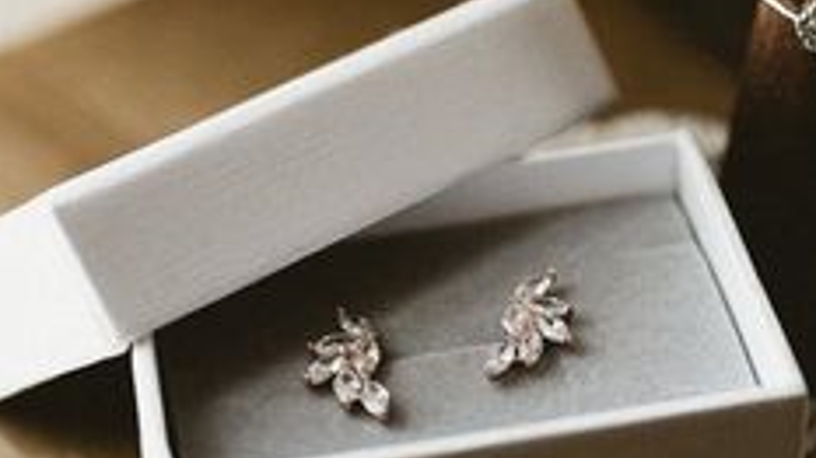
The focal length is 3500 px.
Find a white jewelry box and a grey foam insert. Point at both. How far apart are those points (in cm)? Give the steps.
White jewelry box: at (432, 274), depth: about 33.6 cm
Grey foam insert: at (450, 337), depth: about 32.6 cm
Difference across the image: about 0.6 cm
Depth difference = 33.6 - 32.6 = 1.0 cm
Distance = sqrt(difference across the image^2 + depth difference^2) = sqrt(0.6^2 + 1.0^2) = 1.2 cm
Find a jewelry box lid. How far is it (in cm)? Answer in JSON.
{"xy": [250, 190], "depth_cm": 31.8}
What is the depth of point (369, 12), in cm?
42.2
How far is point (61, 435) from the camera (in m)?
0.348
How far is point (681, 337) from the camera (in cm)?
32.6
